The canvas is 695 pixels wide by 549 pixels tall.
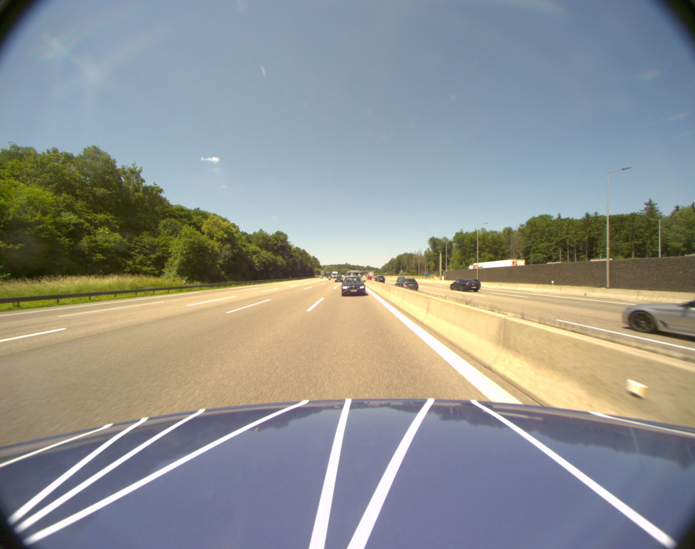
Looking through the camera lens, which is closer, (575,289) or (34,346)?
(34,346)

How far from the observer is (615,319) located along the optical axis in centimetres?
1086

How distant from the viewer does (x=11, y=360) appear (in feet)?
17.3

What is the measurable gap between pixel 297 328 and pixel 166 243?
5125 centimetres

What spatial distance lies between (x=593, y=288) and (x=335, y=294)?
24.5 meters

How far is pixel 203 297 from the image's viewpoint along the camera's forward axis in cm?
2077

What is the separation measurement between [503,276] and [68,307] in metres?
52.9

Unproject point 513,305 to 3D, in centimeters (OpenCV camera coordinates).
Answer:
(1044, 178, 1549)

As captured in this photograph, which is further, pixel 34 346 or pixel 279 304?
pixel 279 304

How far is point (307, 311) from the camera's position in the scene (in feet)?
37.6

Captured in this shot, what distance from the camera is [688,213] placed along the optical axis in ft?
251

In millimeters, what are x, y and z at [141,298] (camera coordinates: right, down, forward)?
(-18331, 1881, 21571)

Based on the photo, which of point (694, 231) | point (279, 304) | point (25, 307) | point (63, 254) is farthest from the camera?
point (694, 231)

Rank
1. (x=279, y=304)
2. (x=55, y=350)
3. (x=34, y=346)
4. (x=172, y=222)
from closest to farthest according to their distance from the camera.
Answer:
(x=55, y=350) < (x=34, y=346) < (x=279, y=304) < (x=172, y=222)

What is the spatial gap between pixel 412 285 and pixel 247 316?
16.0 m

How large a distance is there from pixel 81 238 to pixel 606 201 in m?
65.9

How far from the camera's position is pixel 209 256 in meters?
39.8

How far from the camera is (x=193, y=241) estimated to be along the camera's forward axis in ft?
123

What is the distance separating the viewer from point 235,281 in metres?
48.7

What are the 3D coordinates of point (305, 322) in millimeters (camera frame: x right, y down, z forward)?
(-1549, 1622, 8767)

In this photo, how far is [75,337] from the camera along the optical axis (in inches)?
291

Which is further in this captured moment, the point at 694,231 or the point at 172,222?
the point at 694,231

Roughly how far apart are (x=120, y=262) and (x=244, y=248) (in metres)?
22.5
